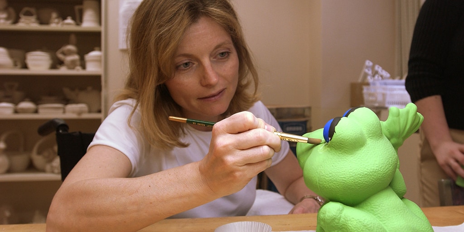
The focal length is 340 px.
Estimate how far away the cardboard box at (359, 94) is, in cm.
166.1
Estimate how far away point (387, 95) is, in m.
1.730
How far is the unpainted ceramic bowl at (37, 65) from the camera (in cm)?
227.9
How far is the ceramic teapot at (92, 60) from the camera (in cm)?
227.5
